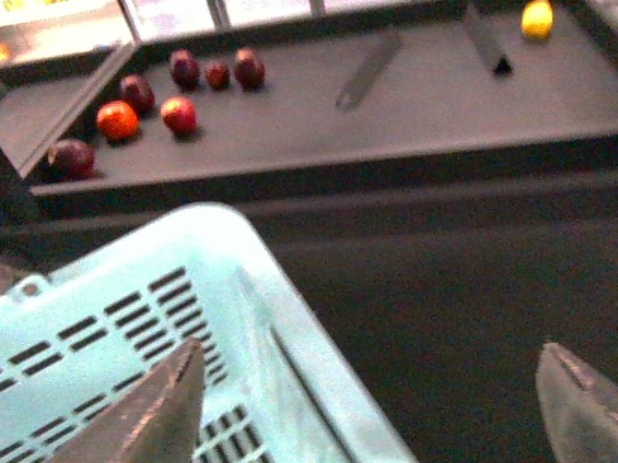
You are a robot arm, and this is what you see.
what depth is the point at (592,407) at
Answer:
0.078 m
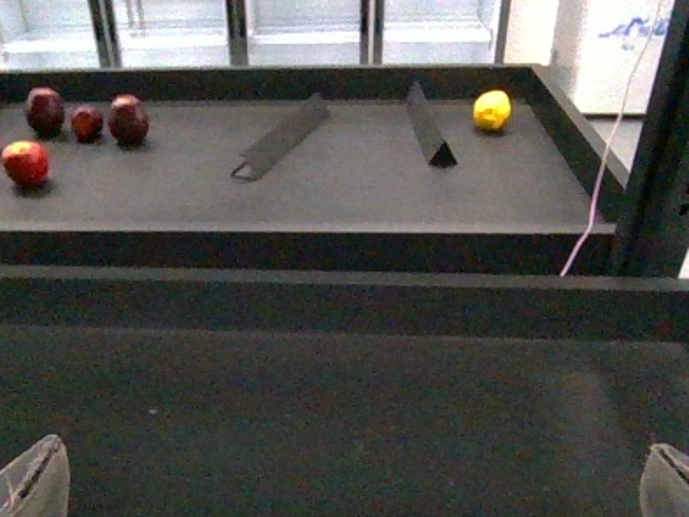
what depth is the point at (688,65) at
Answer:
0.702 m
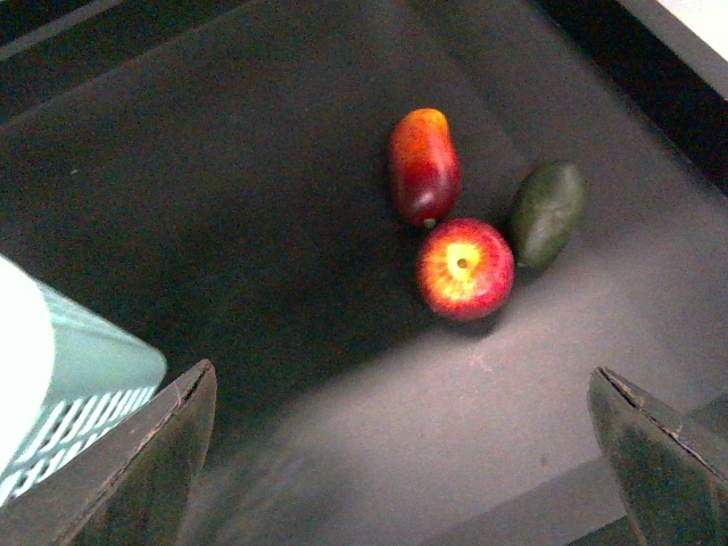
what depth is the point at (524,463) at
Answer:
0.344 m
